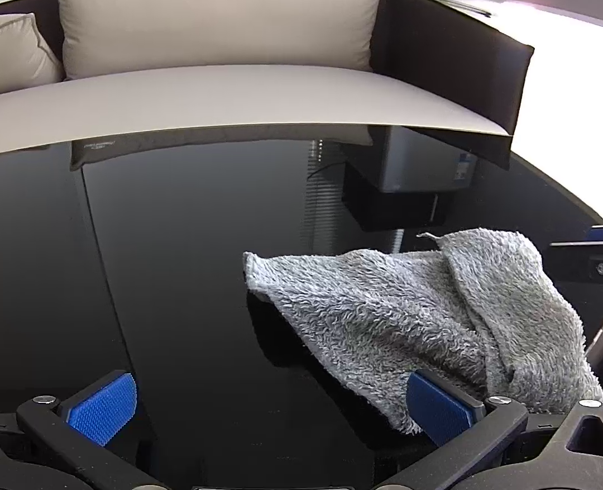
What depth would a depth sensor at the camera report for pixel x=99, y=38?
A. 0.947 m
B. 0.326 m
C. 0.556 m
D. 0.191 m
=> A
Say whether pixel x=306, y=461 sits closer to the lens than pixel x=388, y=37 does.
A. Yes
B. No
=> A
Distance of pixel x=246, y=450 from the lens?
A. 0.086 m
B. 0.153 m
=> B
